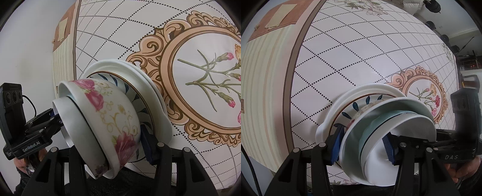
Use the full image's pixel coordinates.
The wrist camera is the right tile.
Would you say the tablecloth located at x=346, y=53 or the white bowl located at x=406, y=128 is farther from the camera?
tablecloth
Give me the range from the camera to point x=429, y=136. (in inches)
4.4
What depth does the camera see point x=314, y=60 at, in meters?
0.167
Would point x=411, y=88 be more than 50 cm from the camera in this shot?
no
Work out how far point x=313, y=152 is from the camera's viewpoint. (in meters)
0.064
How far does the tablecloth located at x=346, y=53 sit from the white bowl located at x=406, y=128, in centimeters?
19.4
